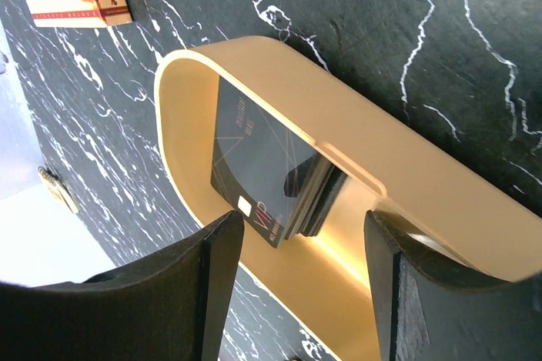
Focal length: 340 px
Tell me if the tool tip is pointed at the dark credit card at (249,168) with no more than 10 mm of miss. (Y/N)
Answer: N.
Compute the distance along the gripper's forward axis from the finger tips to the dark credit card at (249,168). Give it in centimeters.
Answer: 2.3 cm.
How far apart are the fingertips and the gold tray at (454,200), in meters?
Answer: 0.070 m.
